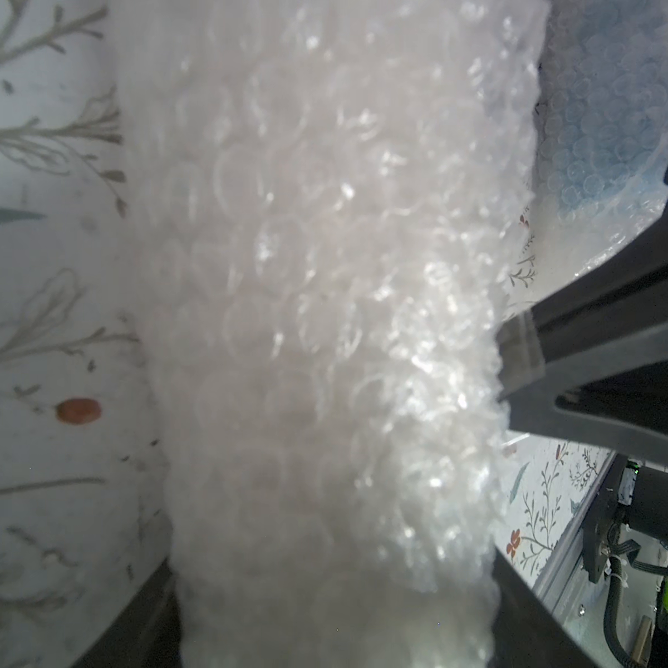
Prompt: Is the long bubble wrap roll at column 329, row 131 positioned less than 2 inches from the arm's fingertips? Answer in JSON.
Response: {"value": false}

